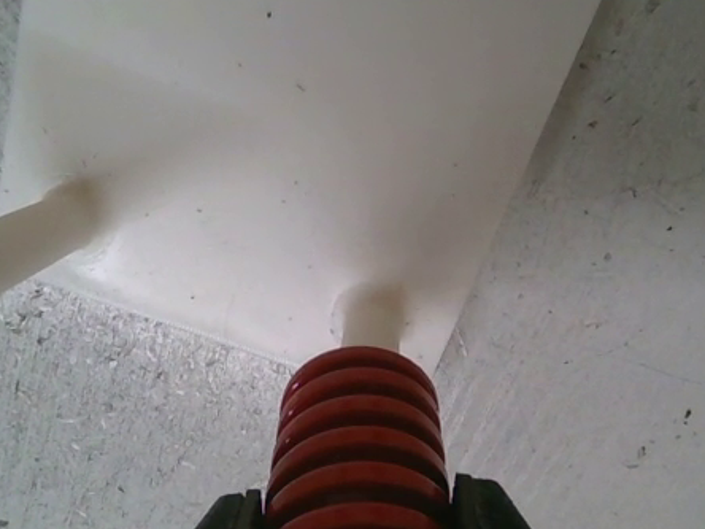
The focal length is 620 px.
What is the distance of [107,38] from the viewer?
0.500ft

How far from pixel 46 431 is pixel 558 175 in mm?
171

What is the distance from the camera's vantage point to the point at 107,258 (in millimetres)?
168

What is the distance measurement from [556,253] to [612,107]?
0.038m

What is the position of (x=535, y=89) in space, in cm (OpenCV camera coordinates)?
(4.4, -4.2, 15.1)

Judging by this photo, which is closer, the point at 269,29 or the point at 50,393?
the point at 269,29

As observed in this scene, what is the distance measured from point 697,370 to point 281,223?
12.3cm

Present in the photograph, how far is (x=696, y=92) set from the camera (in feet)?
0.494

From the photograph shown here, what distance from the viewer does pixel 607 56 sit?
0.149 metres

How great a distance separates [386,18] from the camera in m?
0.147

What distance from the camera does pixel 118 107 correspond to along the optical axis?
0.516ft

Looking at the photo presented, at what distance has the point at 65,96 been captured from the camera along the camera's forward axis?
15.7 cm

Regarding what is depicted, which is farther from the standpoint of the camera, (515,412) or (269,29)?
(515,412)

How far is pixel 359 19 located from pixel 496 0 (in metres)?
0.032

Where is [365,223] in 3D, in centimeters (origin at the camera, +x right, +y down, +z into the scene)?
(0.3, -1.1, 16.2)

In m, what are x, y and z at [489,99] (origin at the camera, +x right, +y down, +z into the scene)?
(0.033, -0.040, 0.152)

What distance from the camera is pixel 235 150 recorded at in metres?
0.157

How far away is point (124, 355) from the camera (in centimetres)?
18.2

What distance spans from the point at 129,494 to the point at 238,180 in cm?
11.3

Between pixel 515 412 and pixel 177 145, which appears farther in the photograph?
pixel 515 412

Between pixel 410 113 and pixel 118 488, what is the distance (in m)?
0.150
